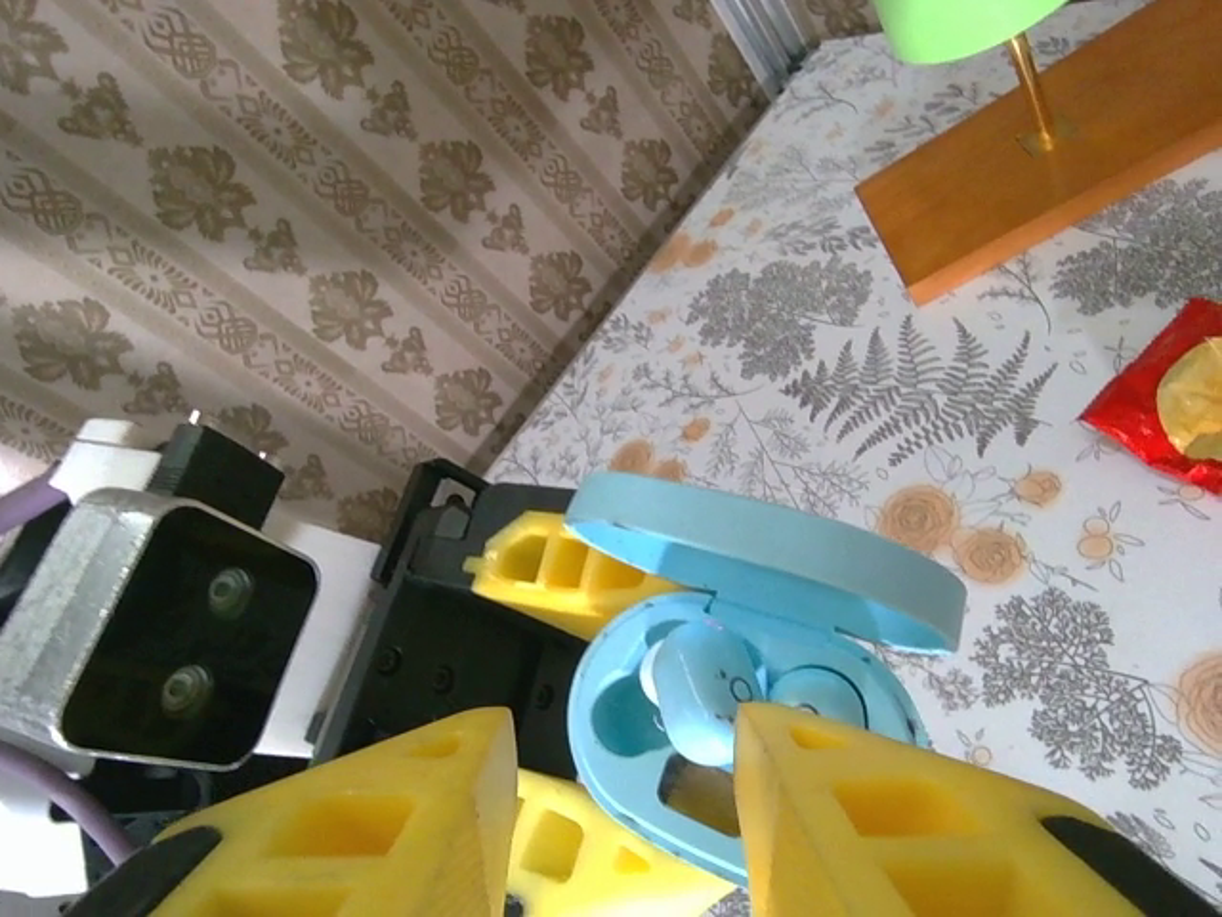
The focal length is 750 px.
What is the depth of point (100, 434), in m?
0.152
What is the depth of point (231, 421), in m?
0.598
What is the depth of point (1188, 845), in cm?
25.2
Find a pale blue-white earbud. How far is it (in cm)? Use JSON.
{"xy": [697, 673], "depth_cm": 11.4}
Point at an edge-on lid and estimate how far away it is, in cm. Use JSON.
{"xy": [778, 562], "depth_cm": 9.0}
